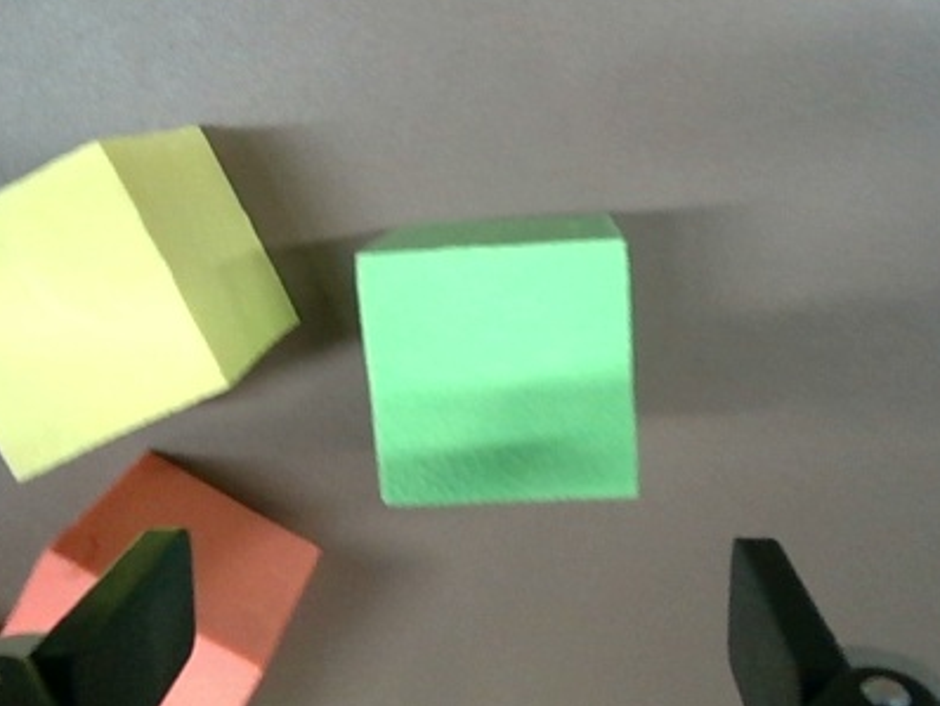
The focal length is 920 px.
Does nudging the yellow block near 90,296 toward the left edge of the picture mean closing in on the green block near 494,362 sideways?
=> No.
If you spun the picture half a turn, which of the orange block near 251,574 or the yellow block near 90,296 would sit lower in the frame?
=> The yellow block.
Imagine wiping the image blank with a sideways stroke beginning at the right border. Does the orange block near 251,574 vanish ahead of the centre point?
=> No.
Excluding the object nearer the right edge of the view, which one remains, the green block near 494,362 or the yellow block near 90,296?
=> The yellow block.
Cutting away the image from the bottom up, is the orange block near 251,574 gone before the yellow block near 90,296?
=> Yes.
